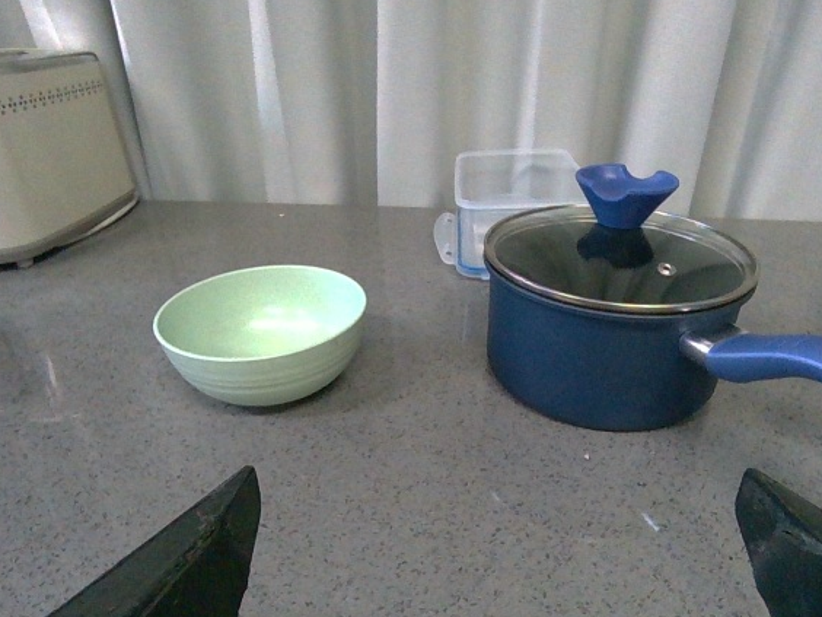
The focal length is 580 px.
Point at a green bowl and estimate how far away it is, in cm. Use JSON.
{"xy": [258, 337], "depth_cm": 43.4}
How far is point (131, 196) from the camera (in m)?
0.740
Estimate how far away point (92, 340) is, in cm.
46.4
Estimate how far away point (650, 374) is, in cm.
33.1
